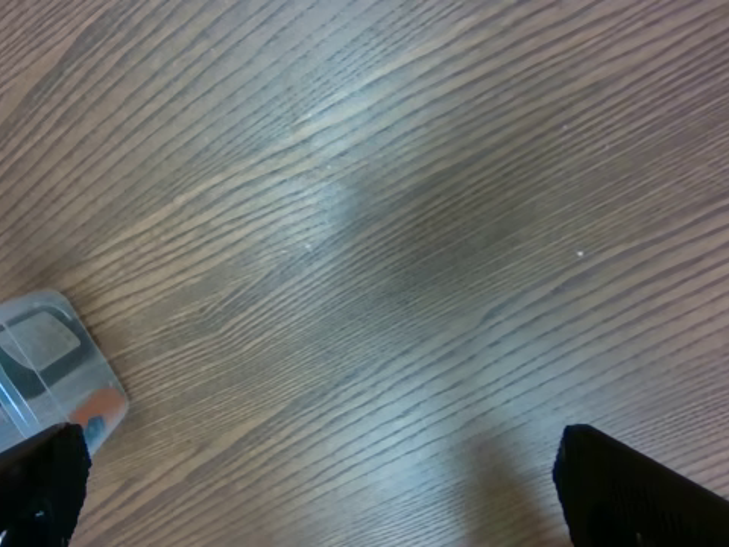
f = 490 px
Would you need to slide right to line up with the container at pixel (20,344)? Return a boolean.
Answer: false
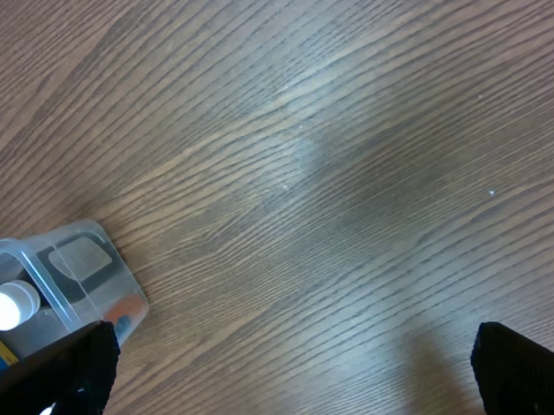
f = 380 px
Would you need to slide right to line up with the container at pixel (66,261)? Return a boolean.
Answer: false
